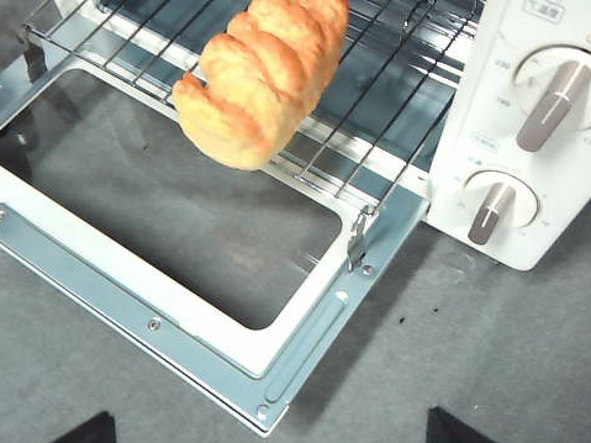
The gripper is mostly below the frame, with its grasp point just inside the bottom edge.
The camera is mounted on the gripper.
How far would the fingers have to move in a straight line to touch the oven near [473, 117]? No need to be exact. 19 cm
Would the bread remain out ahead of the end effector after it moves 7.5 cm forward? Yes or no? yes
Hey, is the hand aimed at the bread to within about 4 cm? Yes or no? no
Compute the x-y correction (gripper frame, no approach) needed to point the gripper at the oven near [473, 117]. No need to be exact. right: 9 cm, up: 6 cm
